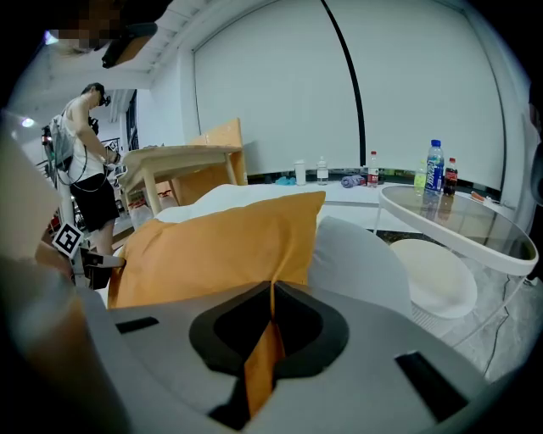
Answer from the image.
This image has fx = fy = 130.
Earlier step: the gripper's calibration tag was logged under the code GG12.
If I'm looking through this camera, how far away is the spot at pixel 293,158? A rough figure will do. 40in.
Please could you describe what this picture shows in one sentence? A gripper holds part of an orange cloth or cushion over a white padded surface, with a round table and bottles to the right and a person standing near wooden furniture on the left.
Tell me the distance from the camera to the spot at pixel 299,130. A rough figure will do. 35in.
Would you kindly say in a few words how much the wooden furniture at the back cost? Sorry, the photo can't show that.
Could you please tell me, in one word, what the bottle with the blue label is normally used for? Drinking
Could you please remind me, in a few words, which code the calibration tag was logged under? The code was GG12.
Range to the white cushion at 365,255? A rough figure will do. 7in.
